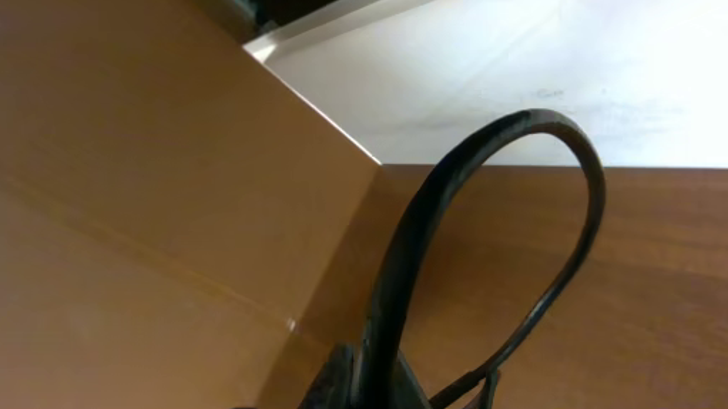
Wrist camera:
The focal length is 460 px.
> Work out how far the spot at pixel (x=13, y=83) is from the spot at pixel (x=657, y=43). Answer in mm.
863 millimeters.
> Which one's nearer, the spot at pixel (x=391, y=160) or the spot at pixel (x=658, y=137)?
The spot at pixel (x=658, y=137).
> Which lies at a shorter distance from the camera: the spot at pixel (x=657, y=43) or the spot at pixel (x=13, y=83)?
The spot at pixel (x=657, y=43).
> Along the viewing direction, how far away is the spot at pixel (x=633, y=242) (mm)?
610 millimeters.
